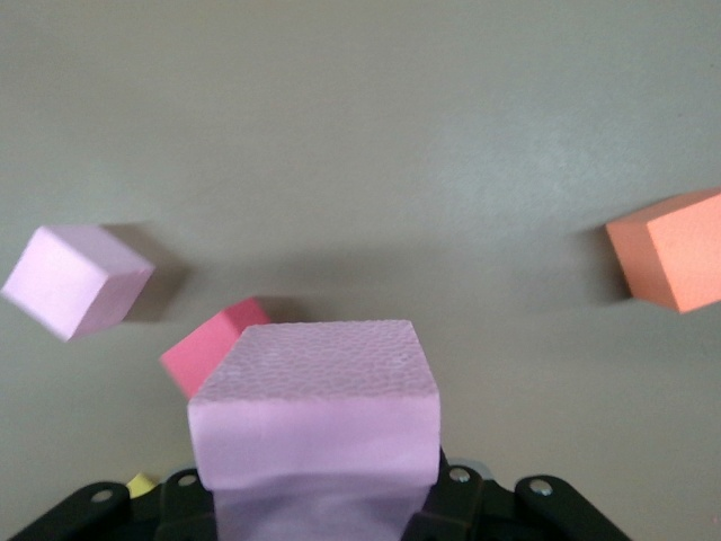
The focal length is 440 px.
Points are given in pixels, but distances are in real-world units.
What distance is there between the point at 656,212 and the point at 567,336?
106 millimetres

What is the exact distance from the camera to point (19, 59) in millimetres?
359

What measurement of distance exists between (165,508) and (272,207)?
269 millimetres

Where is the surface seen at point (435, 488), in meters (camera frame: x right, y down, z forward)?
(0.018, 0.054, 0.107)

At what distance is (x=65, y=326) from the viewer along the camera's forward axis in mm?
313

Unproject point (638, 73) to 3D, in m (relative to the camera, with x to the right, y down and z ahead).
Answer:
(0.194, -0.140, 0.304)

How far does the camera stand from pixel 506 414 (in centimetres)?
34.0

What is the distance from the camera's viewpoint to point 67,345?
38.2cm

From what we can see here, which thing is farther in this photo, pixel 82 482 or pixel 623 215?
pixel 82 482

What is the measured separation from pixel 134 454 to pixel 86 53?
0.343m

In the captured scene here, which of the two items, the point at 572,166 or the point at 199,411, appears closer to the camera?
the point at 199,411

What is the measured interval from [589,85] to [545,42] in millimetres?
44

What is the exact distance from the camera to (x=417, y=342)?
0.137m

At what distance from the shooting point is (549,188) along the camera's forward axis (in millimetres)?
319

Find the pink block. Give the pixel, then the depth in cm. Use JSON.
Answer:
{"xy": [316, 383], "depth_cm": 10.8}

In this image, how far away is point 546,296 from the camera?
328mm

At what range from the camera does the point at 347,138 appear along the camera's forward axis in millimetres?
333

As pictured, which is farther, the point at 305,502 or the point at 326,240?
the point at 326,240
